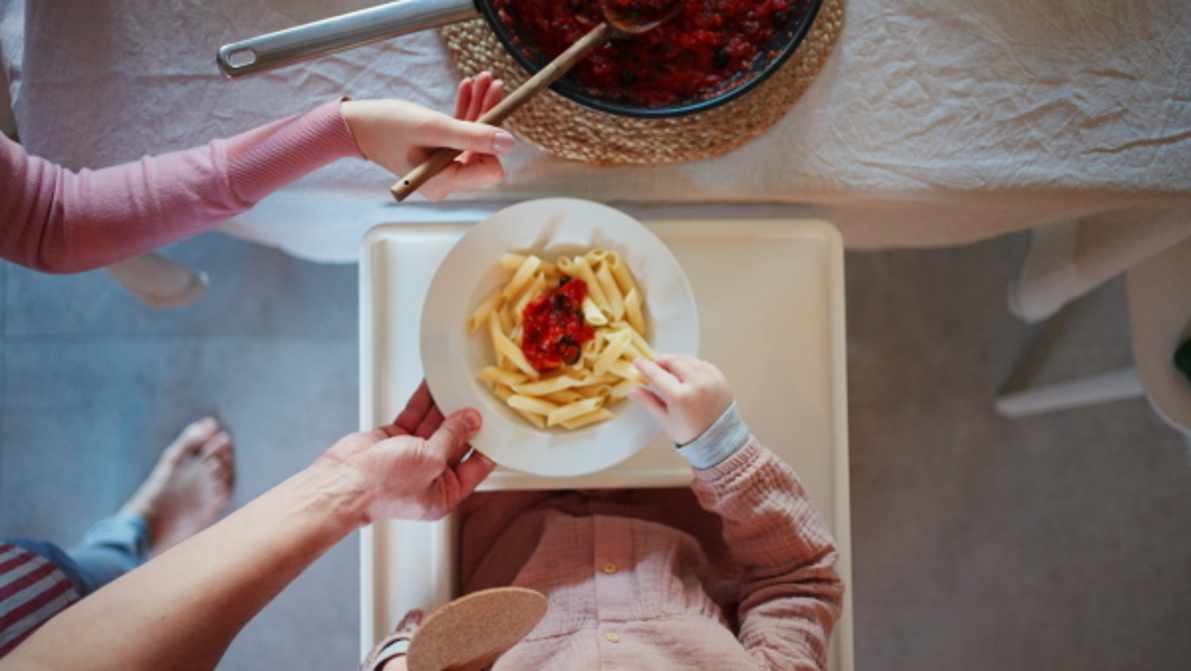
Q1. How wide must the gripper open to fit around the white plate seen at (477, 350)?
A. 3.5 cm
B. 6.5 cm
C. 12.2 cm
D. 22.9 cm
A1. D

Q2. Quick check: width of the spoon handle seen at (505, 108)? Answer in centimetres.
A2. 1.3 cm.

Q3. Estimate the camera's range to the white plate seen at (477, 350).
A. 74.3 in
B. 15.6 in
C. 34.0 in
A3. C

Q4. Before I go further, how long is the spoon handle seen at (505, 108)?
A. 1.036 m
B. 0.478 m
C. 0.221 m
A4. C

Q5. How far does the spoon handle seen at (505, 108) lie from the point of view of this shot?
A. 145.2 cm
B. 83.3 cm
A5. B

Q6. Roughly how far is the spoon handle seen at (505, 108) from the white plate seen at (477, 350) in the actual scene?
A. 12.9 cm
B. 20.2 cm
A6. B

